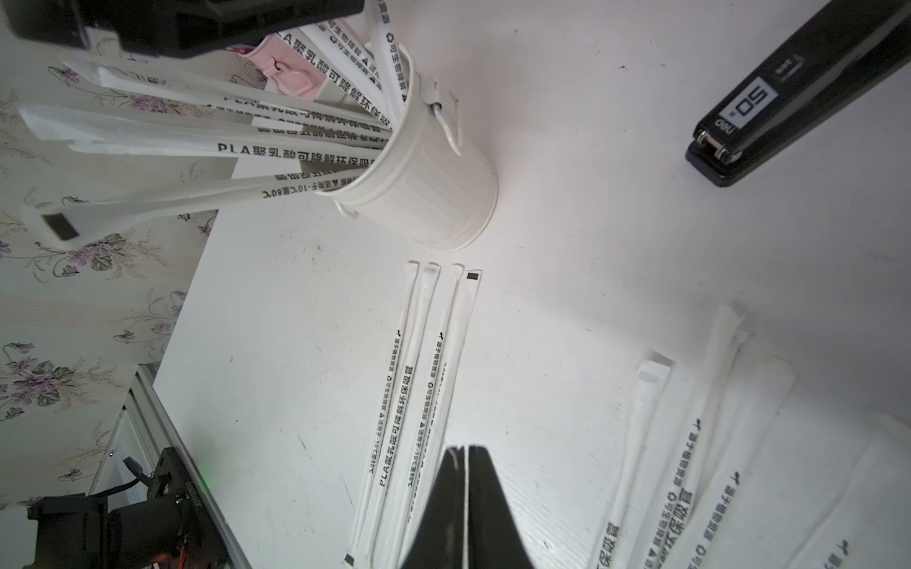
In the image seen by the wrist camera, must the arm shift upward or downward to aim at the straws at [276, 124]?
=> Up
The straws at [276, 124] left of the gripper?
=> Yes
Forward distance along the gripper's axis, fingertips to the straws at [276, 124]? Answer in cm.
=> Around 15.5 centimetres
